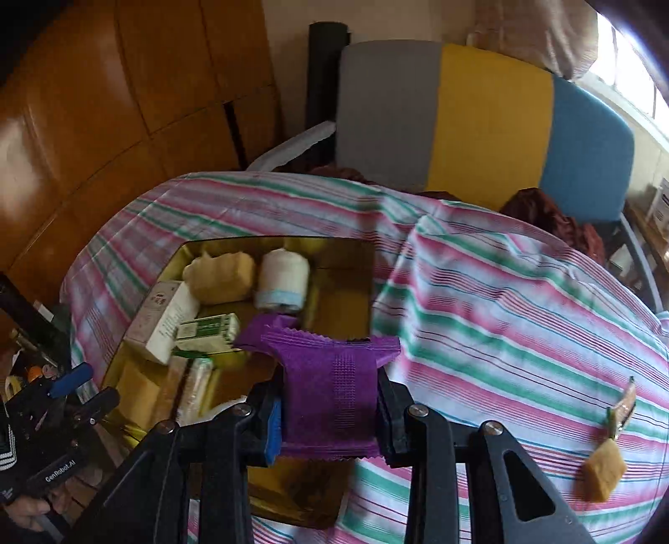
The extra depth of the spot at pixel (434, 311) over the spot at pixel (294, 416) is 190 mm.
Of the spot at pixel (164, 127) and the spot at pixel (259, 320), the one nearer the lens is the spot at pixel (259, 320).
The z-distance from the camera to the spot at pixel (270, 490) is 174 mm.
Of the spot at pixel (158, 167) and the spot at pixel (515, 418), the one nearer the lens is the spot at pixel (515, 418).
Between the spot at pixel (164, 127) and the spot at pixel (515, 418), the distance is 1211 mm.
